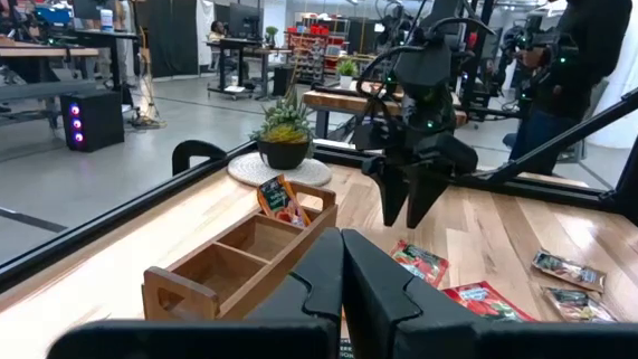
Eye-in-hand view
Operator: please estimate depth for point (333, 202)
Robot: 17.9 in
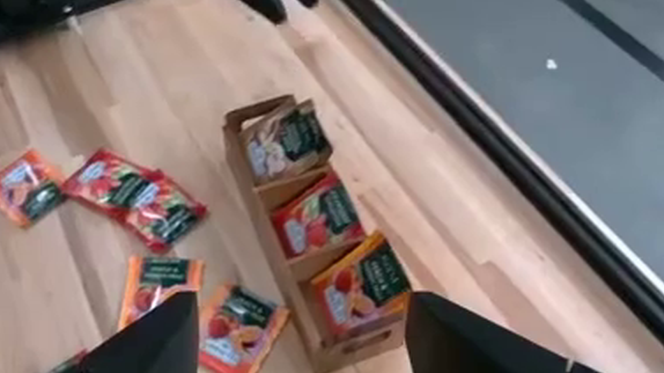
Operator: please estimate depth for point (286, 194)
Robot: 20.3 in
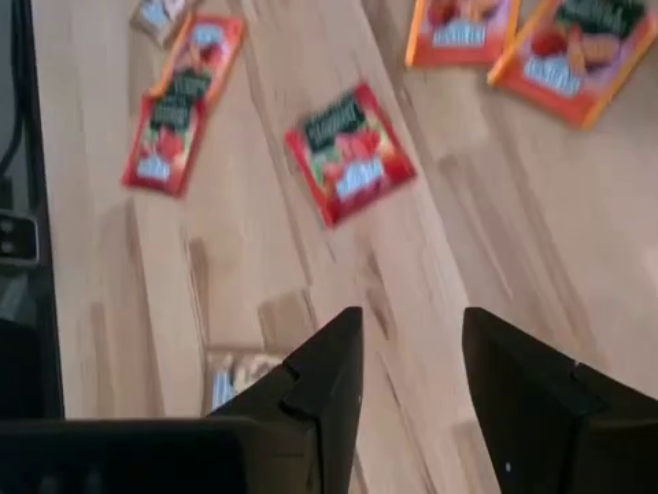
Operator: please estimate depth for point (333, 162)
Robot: 11.3 in
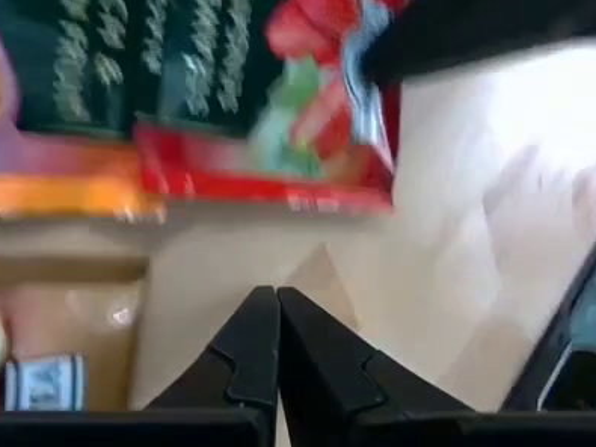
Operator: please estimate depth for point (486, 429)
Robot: 1.4 in
